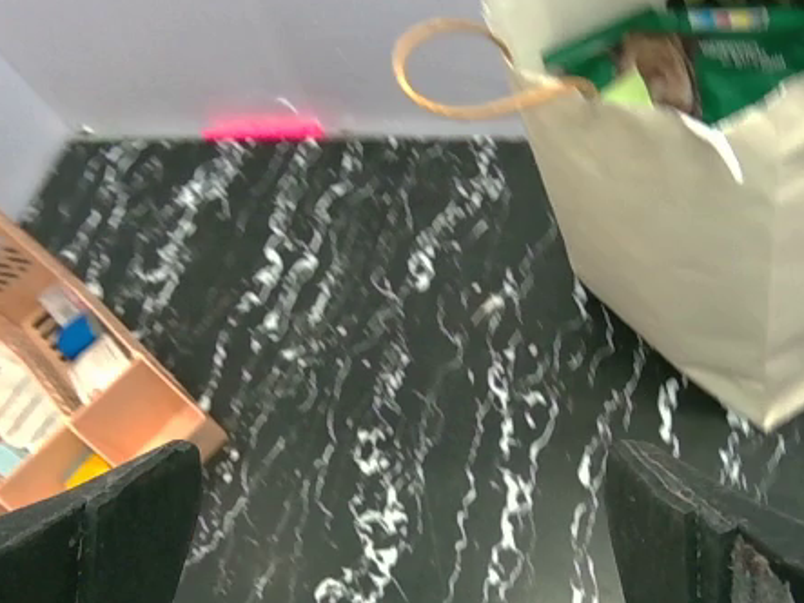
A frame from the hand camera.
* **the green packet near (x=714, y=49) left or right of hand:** Right.
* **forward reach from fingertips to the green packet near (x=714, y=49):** 38.2 cm.
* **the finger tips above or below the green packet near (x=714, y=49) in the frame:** Below.
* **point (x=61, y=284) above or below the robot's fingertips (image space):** Above.
